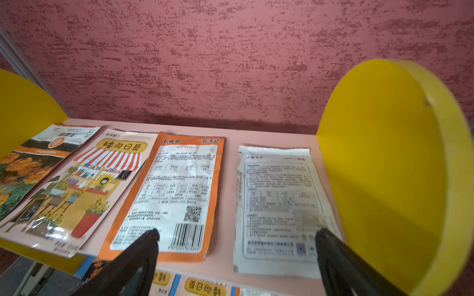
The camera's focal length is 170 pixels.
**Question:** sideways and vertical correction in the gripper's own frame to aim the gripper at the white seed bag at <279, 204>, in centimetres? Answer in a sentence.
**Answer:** In the gripper frame, pointing the fingers straight at the white seed bag at <279, 204> calls for a shift of 5.1 cm to the right and 5.3 cm down.

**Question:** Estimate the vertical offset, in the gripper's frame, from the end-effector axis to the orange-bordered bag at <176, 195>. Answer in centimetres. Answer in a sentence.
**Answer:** The TCP, moving up or down in gripper coordinates to center on the orange-bordered bag at <176, 195>, needs to go 5.2 cm down.

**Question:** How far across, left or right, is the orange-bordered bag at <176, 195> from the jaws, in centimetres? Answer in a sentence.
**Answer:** The TCP must translate sideways to align with the orange-bordered bag at <176, 195>, by 7.0 cm to the left.

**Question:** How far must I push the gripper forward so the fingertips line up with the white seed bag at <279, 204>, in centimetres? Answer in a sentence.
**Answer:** The along-axis distance from the fingertips to the white seed bag at <279, 204> works out to 7.8 cm.

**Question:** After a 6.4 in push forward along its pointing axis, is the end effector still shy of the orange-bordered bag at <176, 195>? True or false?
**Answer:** False.

